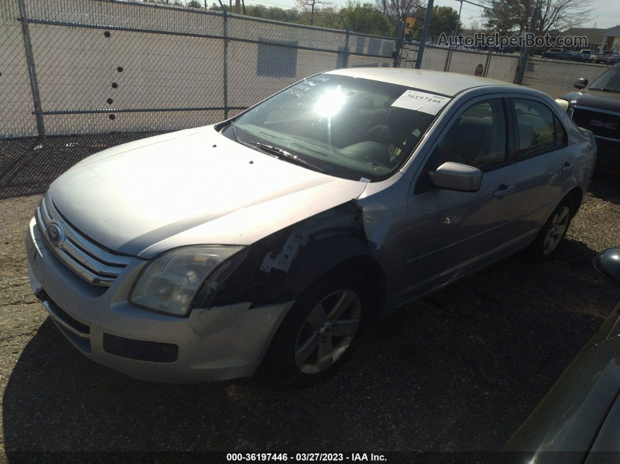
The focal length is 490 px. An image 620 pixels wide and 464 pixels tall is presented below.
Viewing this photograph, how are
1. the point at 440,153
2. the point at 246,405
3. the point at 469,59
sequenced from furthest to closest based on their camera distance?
the point at 469,59, the point at 440,153, the point at 246,405

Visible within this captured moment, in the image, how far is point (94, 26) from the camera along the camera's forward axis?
22.0 feet

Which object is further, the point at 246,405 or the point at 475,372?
the point at 475,372

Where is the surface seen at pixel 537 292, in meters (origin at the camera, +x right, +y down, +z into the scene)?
(1.96, 0.52, 4.22)

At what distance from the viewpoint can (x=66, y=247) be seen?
238 cm

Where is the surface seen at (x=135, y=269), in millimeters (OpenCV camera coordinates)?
(-754, 164, 2123)

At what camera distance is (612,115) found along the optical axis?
305 inches

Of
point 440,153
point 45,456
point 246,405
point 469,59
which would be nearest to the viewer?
point 45,456

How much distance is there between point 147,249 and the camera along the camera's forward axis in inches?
84.4

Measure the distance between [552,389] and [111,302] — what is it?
183cm

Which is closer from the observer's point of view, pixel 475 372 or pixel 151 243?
pixel 151 243

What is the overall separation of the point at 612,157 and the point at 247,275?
769 cm

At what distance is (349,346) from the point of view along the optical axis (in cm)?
280

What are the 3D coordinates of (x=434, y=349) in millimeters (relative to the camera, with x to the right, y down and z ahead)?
(819, 775, 3223)

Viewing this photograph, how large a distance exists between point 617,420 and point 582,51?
169 feet

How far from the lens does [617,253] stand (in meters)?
2.28

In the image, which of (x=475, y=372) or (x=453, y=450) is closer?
(x=453, y=450)

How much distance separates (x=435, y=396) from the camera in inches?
111

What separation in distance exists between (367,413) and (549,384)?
49.5 inches

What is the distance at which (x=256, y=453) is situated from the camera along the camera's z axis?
2295 mm

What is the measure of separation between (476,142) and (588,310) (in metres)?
1.79

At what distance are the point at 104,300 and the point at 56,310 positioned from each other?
432 millimetres

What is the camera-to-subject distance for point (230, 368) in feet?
7.39
